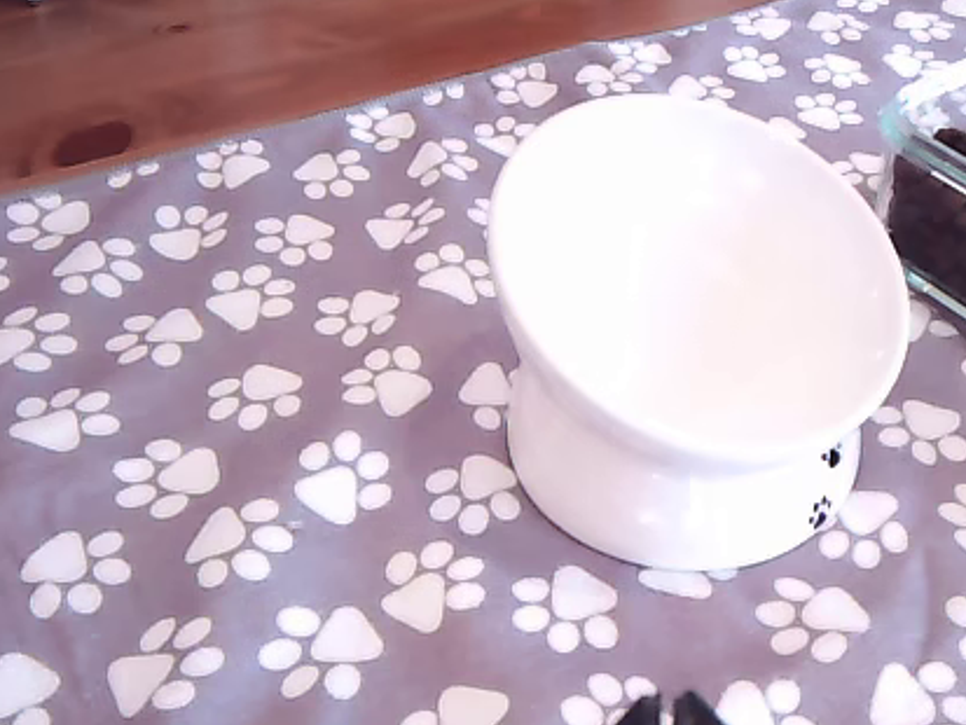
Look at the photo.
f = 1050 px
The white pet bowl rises 3.4 inches from the table.
